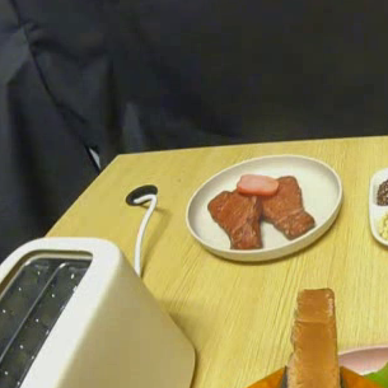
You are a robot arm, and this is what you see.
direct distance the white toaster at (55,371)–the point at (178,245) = 333 mm.
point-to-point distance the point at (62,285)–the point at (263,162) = 389 mm.
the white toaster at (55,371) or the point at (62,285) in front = The white toaster at (55,371).
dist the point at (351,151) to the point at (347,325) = 358 mm.
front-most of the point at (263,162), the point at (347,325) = The point at (347,325).
